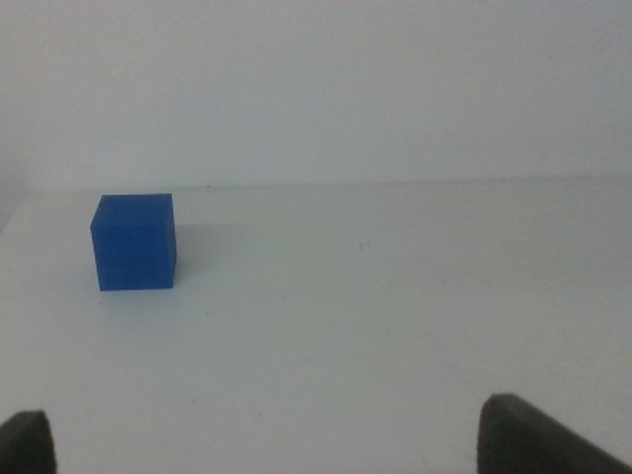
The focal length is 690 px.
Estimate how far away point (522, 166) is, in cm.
64.2
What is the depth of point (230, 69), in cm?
60.2
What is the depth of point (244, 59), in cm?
59.7
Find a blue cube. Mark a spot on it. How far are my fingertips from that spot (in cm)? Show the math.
Where the fingertips would meet: pixel (279, 446), depth ≈ 11.9 cm
Blue cube: pixel (137, 241), depth ≈ 47.2 cm
Ahead = object depth - fingertip depth = 47.2 - 11.9 = 35.3 cm
Right of the fingertips ≈ -8.6 cm
Down from the fingertips ≈ -5.4 cm
Distance = √(ahead² + right² + down²) = √(35.3² + (-8.6)² + (-5.4)²) = 36.7 cm
